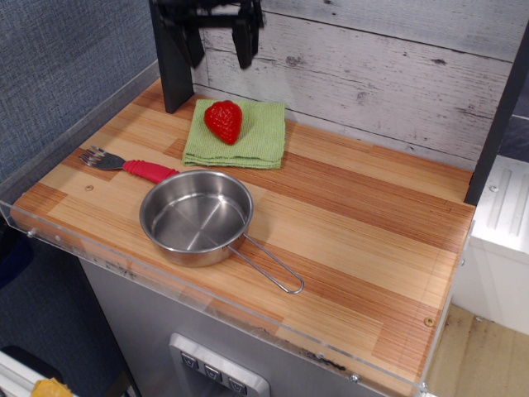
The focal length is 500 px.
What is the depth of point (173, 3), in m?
0.44
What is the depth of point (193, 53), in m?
0.48
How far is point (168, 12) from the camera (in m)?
0.45
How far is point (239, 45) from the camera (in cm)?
44.8
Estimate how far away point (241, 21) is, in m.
0.43
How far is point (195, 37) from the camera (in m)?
0.48
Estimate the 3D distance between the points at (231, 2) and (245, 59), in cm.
5.3
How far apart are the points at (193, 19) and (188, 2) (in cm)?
2.1
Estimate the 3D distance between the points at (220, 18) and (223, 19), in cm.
0.4
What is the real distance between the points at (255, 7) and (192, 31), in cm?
7.8
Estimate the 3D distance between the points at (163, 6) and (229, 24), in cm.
6.4
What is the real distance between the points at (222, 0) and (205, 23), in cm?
3.2
